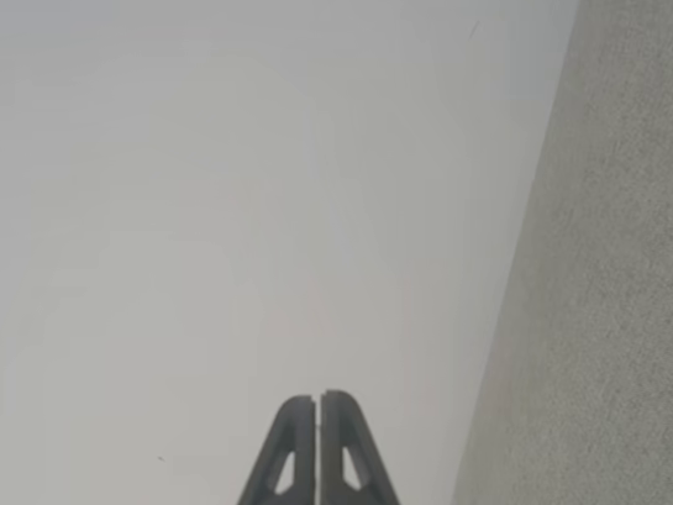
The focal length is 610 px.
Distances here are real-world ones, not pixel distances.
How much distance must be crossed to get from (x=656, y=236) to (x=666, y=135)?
0.04 m

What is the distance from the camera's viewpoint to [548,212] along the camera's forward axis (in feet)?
1.18

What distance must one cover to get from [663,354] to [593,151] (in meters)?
0.12

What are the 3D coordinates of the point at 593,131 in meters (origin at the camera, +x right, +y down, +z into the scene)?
(0.124, -0.058, 0.305)

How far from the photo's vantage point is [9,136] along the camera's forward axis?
1.605ft

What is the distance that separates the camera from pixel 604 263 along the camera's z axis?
277 millimetres

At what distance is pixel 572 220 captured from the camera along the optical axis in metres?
0.32

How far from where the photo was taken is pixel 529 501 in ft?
1.14

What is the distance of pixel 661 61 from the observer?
0.812 ft

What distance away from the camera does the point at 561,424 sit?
309 millimetres

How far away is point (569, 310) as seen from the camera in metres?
0.31

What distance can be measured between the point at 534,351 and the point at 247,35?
324 mm

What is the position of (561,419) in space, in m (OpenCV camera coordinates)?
(0.115, 0.086, 0.310)

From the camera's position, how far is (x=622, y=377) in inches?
9.89

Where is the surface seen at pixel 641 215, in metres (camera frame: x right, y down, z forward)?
(0.122, -0.014, 0.250)
